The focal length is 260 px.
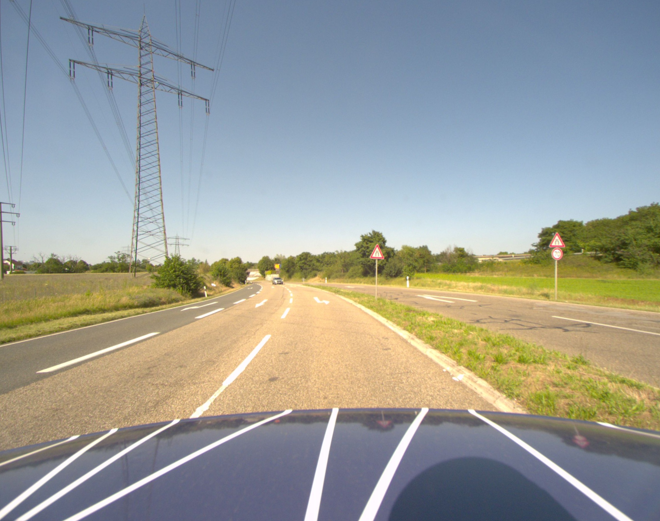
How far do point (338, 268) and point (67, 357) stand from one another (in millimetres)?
57562

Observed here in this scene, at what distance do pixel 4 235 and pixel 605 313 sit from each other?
9218cm

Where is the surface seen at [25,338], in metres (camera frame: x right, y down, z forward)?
(-9.11, 2.35, 8.04)

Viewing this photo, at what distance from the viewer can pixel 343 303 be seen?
49.9 feet

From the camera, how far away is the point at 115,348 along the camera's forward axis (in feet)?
22.1

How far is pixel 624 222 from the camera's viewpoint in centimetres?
6367

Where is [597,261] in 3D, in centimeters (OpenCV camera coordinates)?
(4325, 22, 4177)

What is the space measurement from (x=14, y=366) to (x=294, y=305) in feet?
34.7

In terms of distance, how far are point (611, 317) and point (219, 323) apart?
13398mm

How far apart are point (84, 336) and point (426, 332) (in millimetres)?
10476

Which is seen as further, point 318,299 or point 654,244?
point 654,244

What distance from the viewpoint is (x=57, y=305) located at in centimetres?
1425

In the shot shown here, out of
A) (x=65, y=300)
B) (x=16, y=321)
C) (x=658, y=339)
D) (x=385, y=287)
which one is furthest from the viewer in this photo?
(x=385, y=287)

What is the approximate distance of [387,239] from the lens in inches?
1837

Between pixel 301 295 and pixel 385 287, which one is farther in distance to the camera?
pixel 385 287

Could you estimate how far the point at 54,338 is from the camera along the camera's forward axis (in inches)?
326

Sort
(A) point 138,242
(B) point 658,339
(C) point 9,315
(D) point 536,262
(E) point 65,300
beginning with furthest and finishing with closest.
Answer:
(A) point 138,242 → (D) point 536,262 → (E) point 65,300 → (C) point 9,315 → (B) point 658,339

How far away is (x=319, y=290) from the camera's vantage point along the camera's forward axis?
1109 inches

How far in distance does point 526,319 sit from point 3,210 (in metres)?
90.5

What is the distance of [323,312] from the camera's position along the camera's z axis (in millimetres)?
11533

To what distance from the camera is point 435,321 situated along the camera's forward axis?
25.4ft

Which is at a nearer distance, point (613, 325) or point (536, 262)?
point (613, 325)

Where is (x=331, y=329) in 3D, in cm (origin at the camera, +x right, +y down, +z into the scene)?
(6, 212, 796)
